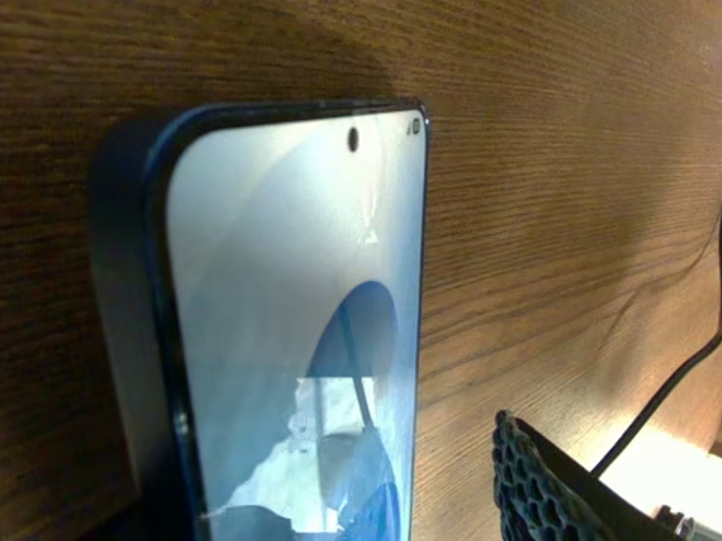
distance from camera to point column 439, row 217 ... 12 centimetres
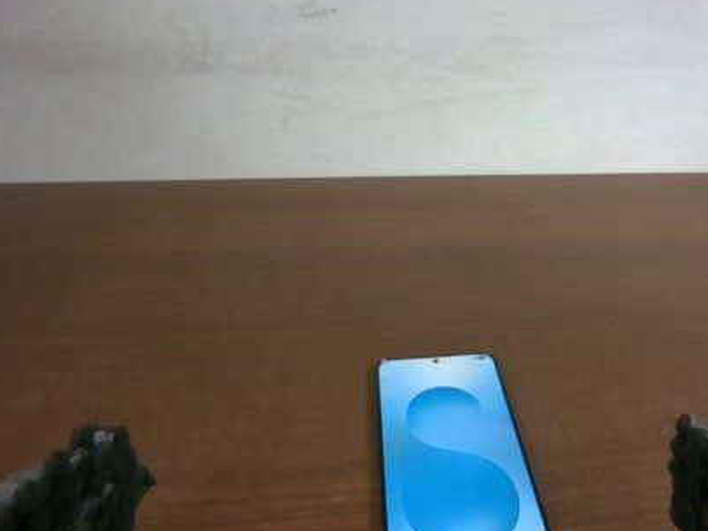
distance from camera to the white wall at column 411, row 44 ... 54 centimetres
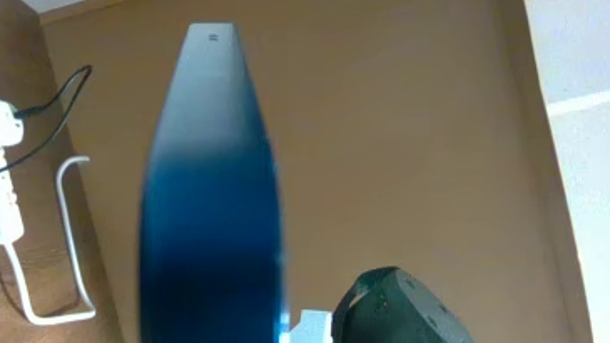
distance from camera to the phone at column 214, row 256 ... 6 centimetres
